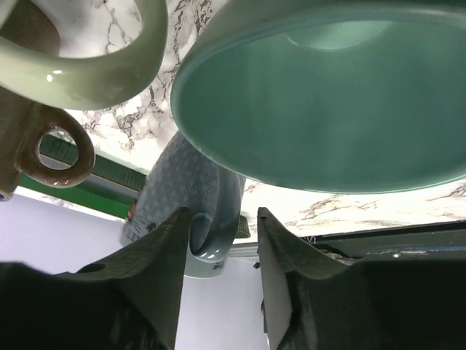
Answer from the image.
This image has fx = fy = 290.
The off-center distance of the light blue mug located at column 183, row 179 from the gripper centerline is 2.0 centimeters left.
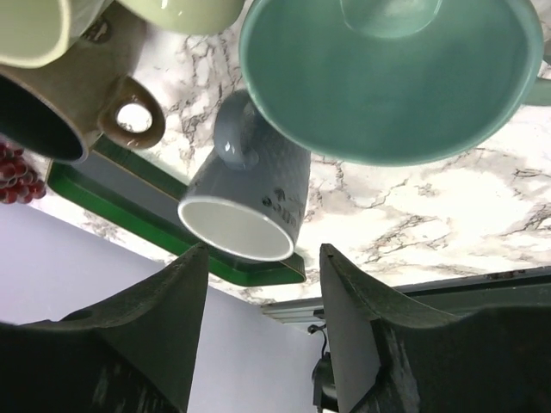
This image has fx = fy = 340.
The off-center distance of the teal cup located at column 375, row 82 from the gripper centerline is 5.3 centimeters right.
